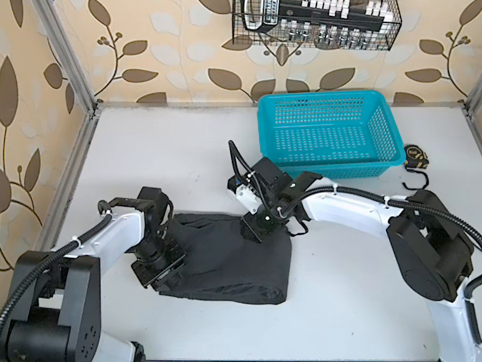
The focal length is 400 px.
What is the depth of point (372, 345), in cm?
82.7
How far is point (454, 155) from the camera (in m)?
1.110
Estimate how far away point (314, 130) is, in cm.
116.9
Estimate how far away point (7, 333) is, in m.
0.443
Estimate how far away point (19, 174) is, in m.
0.924
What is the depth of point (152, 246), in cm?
74.1
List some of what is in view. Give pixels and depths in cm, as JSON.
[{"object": "black white tool set", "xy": [263, 9], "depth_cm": 86.6}]
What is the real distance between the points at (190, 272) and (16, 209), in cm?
42.1
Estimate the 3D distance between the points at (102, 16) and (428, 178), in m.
0.948
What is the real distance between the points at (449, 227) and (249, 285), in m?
0.420
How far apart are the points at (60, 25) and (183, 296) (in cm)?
75.2
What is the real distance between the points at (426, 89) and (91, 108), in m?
1.034
